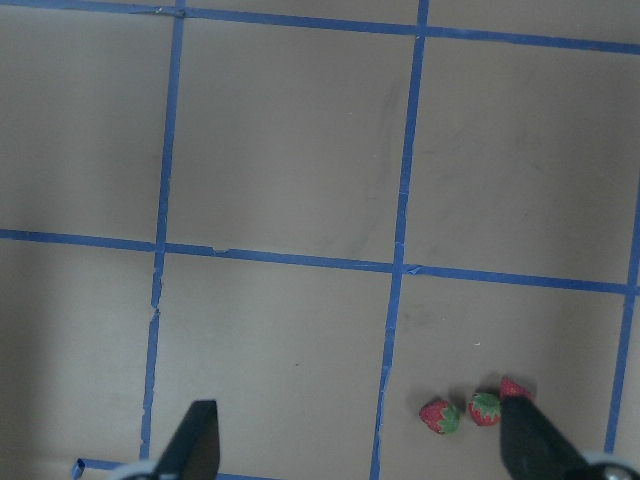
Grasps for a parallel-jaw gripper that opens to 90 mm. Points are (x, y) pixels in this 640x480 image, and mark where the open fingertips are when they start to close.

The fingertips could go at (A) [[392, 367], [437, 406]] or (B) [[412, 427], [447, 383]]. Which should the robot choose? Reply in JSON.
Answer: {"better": "B", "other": "finger_hits_object"}

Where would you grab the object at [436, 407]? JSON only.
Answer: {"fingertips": [[414, 395], [460, 432]]}

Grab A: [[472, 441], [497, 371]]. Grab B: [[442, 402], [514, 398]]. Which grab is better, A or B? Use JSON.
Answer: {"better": "A", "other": "blocked"}

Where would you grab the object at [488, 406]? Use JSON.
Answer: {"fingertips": [[469, 432], [481, 375]]}

